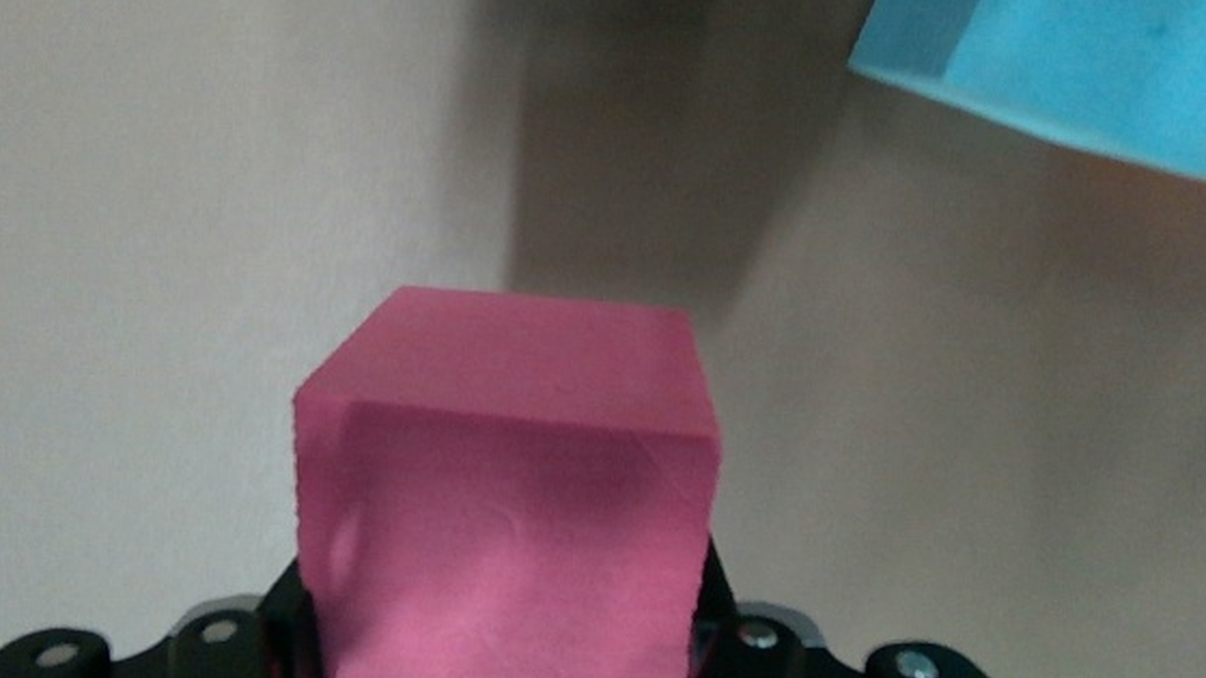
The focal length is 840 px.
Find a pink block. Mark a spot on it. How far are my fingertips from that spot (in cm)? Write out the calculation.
Where the fingertips would meet: at (514, 580), depth ≈ 16.4 cm
Pink block: at (509, 450), depth ≈ 11.4 cm
Ahead = object depth - fingertip depth = 11.4 - 16.4 = -5.0 cm
Right of the fingertips ≈ 0.2 cm
Down from the fingertips ≈ -3.7 cm
Distance = √(ahead² + right² + down²) = √((-5.0)² + 0.2² + (-3.7)²) = 6.2 cm
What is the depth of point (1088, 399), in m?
0.242
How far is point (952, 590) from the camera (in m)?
0.262
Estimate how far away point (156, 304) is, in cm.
23.6
